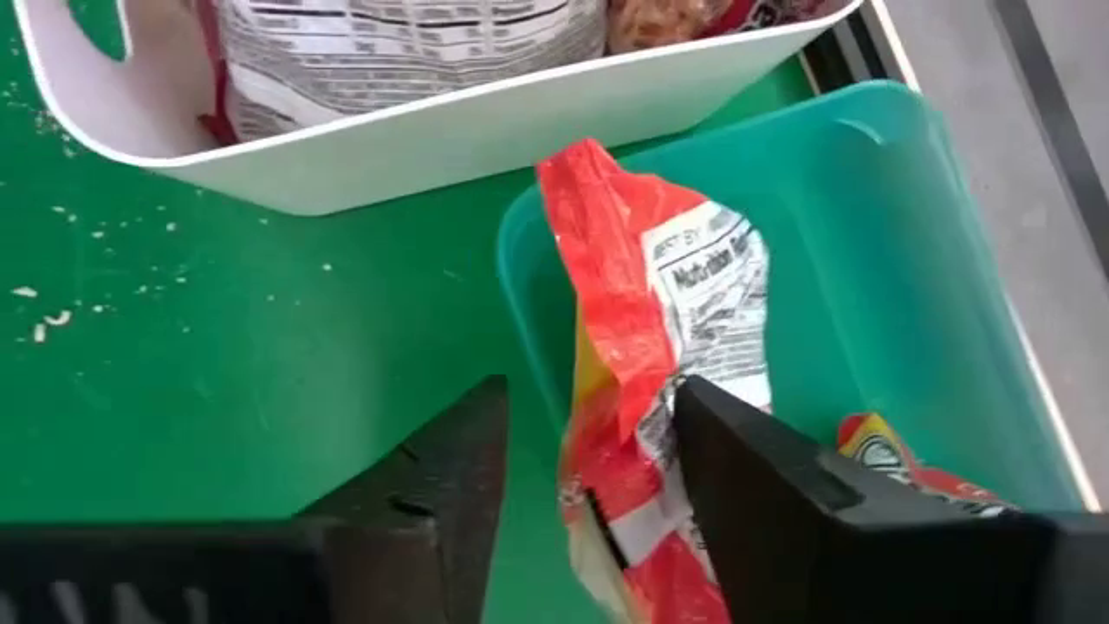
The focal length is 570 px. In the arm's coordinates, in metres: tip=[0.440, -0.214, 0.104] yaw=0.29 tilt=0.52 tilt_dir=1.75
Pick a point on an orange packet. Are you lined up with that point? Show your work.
Orange packet: at (643, 375)
Going straight down, the gripper lands at: (604, 408)
Offset right in the image ≈ 0.004 m
Offset up in the image ≈ 0.006 m
Image right, in the arm's axes = (cos(yaw), sin(yaw)) = (cos(0.29), sin(0.29)) = (0.958, 0.286)
Image up, in the arm's axes = (-sin(yaw), cos(yaw)) = (-0.286, 0.958)
Move = offset right × image right + offset up × image up = 0.004 × (0.958, 0.286) + 0.006 × (-0.286, 0.958) = (0.002, 0.007) m
Target = tip + move = (0.440, -0.214) + (0.002, 0.007) = (0.442, -0.207) m
Distance to move = √(0.002² + 0.007²) = 0.007 m
Lined up (within 0.02 m)? 0.007 < 0.02, so yes
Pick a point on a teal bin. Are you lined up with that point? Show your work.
Teal bin: at (903, 260)
Going straight down, the gripper lands at: (604, 408)
Offset right in the image ≈ 0.109 m
Offset up in the image ≈ 0.048 m
Image right, in the arm's axes = (cos(yaw), sin(yaw)) = (cos(0.29), sin(0.29)) = (0.958, 0.286)
Image up, in the arm's axes = (-sin(yaw), cos(yaw)) = (-0.286, 0.958)
Move = offset right × image right + offset up × image up = 0.109 × (0.958, 0.286) + 0.048 × (-0.286, 0.958) = (0.091, 0.077) m
Target = tip + move = (0.440, -0.214) + (0.091, 0.077) = (0.531, -0.137) m
Distance to move = √(0.091² + 0.077²) = 0.119 m
Lined up (within 0.02 m)? 0.119 ≥ 0.02, so no
